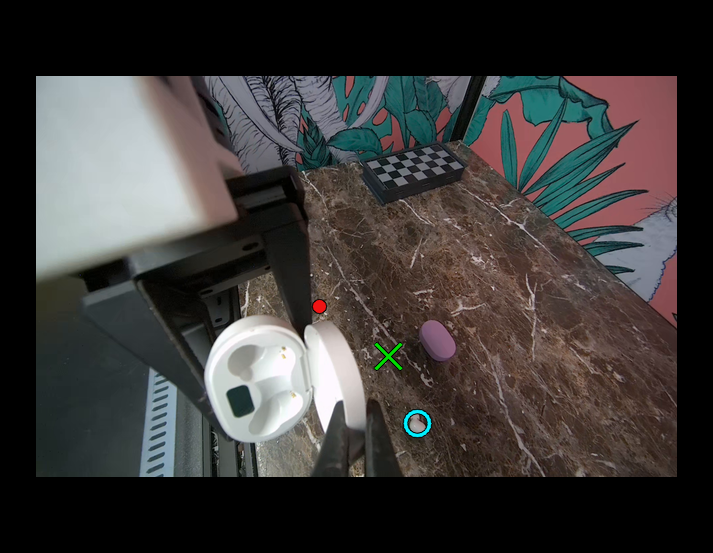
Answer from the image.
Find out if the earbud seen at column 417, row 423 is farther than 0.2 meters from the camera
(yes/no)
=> yes
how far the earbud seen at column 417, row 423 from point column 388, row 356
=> 0.092 meters or so.
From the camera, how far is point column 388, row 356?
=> I'd say 0.355 meters.
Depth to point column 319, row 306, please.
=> Point column 319, row 306 sits about 0.397 meters away.
